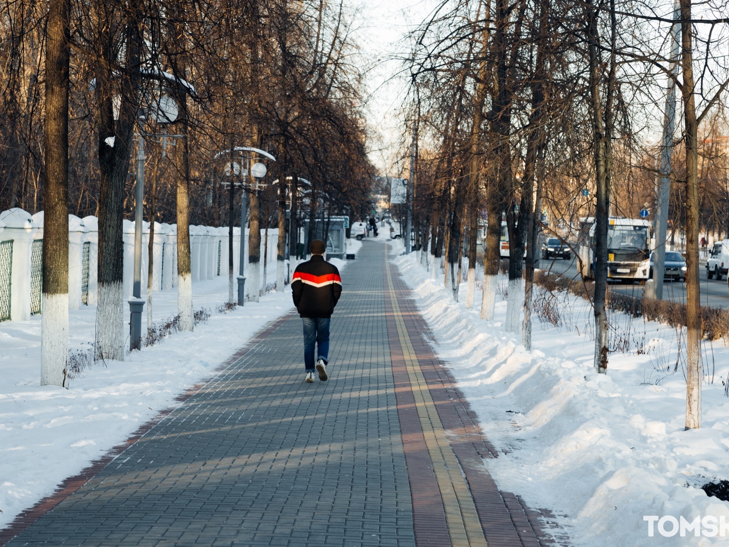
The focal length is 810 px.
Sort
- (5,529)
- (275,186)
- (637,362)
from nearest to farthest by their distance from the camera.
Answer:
(5,529), (637,362), (275,186)

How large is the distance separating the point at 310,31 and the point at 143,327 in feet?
38.5

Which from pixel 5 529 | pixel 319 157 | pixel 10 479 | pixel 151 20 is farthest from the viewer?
pixel 319 157

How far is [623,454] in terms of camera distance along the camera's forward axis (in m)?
6.59

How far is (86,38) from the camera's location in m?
10.9

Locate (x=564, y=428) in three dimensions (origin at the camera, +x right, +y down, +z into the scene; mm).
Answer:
(1955, 1513, 7882)

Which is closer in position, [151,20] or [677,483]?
[677,483]

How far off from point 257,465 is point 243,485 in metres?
0.61

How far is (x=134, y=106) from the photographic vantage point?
933cm

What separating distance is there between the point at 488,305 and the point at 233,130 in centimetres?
726

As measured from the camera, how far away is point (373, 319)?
21186mm

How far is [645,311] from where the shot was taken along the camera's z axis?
64.2 ft

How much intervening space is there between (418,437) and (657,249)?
13002mm

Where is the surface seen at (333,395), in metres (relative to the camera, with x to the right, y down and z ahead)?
(-0.39, 1.56, 10.28)

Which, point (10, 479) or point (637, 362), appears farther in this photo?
point (637, 362)

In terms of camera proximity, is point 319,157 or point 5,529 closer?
point 5,529

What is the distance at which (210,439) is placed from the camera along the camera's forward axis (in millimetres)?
7779

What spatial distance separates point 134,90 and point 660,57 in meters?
5.84

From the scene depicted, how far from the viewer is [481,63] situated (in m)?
14.5

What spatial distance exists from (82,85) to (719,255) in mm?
41195

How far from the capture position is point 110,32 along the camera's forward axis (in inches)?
381

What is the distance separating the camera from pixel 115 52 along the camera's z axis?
390 inches

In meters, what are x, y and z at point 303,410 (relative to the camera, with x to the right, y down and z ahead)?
(-0.70, 1.58, 9.31)
